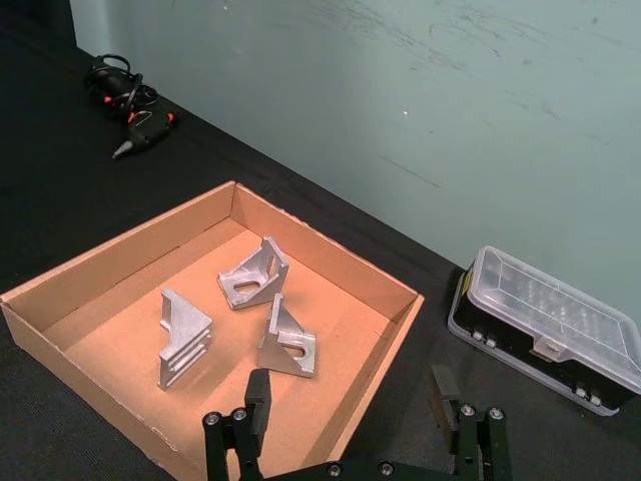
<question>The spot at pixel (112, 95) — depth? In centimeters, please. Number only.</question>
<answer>43.9</answer>
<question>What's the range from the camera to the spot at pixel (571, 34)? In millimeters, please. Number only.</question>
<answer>502</answer>
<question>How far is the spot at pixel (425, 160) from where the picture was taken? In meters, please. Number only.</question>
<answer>0.672</answer>
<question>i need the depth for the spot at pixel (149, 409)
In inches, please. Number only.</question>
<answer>9.0</answer>
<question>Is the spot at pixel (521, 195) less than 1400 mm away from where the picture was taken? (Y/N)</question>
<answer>Y</answer>
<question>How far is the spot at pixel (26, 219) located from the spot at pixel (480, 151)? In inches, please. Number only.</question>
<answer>23.2</answer>
